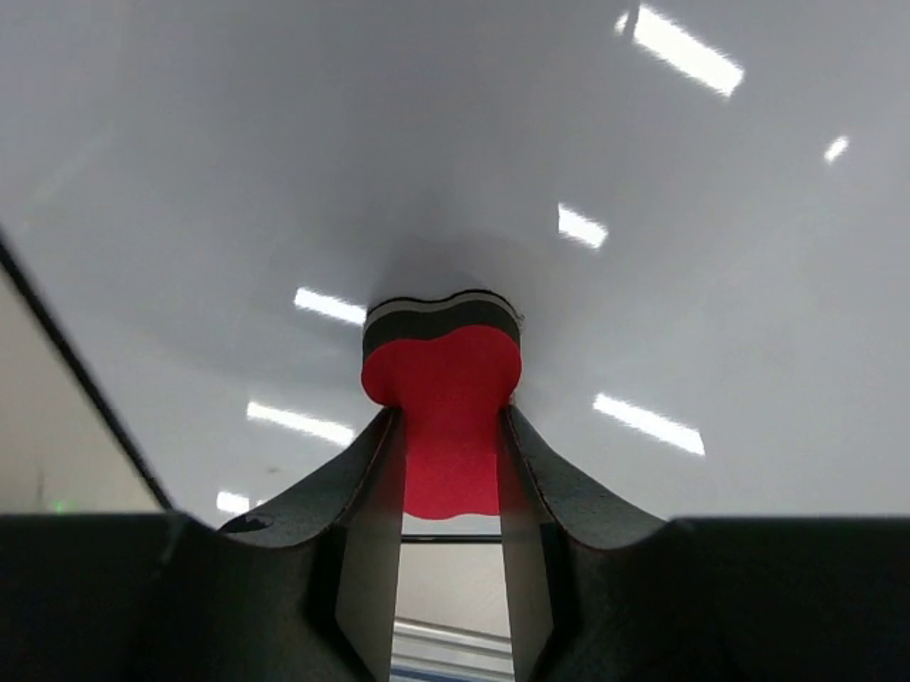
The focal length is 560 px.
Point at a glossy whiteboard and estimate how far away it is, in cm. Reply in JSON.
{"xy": [654, 213], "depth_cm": 12.7}
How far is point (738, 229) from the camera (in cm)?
13.0
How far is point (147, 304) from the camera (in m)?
0.146
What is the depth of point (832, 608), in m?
0.029
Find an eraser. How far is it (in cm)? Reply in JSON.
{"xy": [444, 372], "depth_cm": 13.4}
